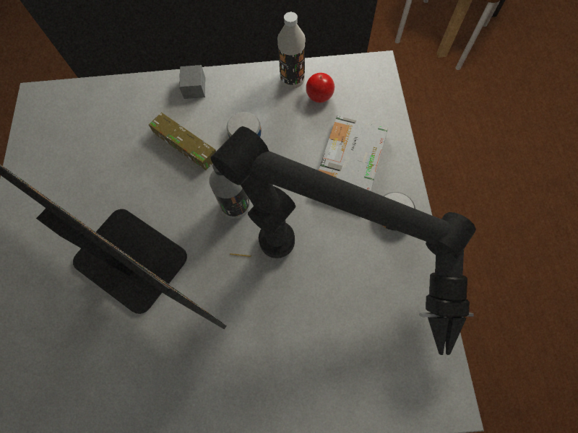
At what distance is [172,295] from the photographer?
446 millimetres

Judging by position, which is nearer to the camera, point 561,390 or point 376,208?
point 376,208

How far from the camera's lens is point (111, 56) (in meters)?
1.366

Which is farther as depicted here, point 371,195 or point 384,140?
point 384,140

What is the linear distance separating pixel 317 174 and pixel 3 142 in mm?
2206

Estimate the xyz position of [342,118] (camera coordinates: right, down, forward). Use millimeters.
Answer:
(133, -244, 986)

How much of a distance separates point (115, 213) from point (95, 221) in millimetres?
54

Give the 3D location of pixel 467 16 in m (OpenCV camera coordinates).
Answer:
(1.069, -1.199, 2.371)

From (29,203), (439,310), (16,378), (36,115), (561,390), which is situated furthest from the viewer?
(561,390)

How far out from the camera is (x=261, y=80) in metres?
1.076

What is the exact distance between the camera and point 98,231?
91.4 centimetres

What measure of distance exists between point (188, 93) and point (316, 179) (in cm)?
58.3

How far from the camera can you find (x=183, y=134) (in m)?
0.971

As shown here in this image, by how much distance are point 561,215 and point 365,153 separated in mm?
1467

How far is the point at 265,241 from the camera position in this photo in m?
0.867

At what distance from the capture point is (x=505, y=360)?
165.3 centimetres

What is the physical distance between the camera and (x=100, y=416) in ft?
2.553
